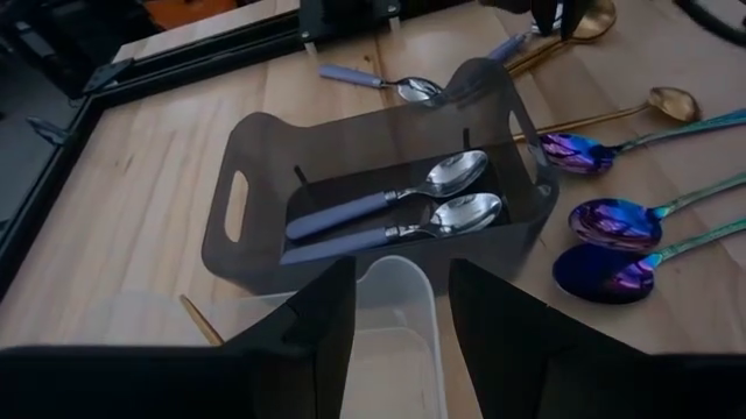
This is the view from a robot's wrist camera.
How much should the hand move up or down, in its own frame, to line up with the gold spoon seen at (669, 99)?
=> 1.6 inches up
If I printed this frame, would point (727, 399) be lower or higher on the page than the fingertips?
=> lower
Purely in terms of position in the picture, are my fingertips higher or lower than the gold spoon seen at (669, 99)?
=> lower
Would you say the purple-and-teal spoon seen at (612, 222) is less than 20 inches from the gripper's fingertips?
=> yes
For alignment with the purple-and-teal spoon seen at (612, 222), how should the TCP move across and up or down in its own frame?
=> 5.2 inches to the right; 1.1 inches down
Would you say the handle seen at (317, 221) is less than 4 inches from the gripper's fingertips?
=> no
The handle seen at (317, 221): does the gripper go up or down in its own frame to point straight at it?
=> down
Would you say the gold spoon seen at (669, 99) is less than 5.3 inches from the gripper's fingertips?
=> no
